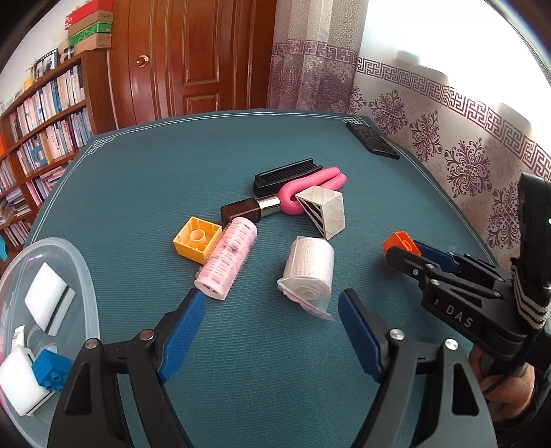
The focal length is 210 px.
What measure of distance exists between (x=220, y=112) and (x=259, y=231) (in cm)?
38.7

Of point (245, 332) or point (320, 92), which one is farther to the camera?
point (320, 92)

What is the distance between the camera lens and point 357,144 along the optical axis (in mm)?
379

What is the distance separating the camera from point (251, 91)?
0.935 meters

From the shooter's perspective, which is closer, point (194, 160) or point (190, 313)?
point (190, 313)

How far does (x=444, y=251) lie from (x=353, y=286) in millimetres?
163

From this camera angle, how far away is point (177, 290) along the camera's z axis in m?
0.159

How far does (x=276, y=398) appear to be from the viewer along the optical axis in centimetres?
11.3

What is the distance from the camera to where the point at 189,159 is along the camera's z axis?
28.8 cm

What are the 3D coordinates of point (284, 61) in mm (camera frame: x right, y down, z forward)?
(37, -511, 465)

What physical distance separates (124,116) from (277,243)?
1216mm

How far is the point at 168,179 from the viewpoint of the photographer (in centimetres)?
25.4

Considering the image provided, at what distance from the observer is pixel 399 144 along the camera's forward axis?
0.453 metres

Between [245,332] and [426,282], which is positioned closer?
[426,282]

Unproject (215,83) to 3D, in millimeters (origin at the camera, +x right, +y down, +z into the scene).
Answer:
(-289, -783, 854)

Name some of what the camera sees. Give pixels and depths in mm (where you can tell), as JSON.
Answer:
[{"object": "bagged white bandage roll", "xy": [308, 272], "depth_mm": 141}, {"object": "pink hair roller", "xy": [227, 262], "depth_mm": 155}, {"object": "white sponge", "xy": [46, 297]}, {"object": "wooden wedge", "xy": [323, 210], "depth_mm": 190}, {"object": "clear plastic bowl", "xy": [88, 293]}, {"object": "yellow brick", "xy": [196, 240], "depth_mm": 176}]

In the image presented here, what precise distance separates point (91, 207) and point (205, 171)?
17.5 cm

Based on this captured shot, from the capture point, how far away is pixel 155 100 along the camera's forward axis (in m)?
0.816
